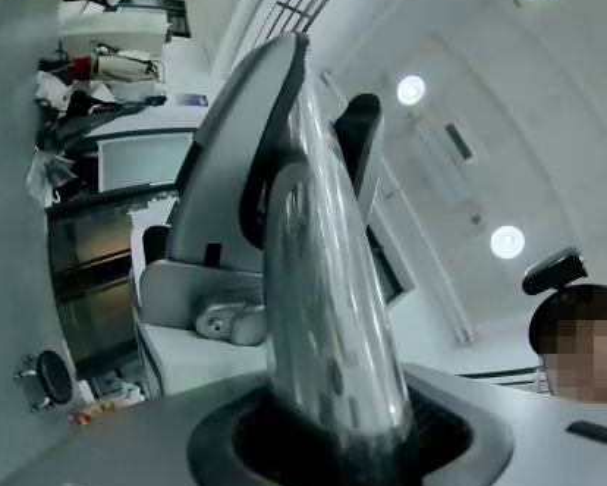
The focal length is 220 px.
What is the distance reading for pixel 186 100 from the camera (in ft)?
9.560

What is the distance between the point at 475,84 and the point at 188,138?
5086mm

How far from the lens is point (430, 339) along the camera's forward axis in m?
3.298

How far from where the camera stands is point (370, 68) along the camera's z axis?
425.5cm

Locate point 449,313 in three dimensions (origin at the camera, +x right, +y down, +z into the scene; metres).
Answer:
(2.791, 1.372, 3.579)

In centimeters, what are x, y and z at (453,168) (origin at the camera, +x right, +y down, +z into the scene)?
(268.3, -142.9, 338.2)

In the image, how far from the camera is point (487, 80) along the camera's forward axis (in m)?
2.733

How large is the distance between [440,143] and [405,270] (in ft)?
8.300

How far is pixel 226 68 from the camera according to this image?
3.325 metres

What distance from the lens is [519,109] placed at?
245.3 cm

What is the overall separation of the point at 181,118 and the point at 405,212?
398.6 centimetres

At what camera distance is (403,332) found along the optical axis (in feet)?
10.163

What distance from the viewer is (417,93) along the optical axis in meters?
3.182

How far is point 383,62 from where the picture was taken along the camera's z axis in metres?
4.104

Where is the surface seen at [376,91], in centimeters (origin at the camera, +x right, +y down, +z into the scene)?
(157.0, -361.2, 452.2)
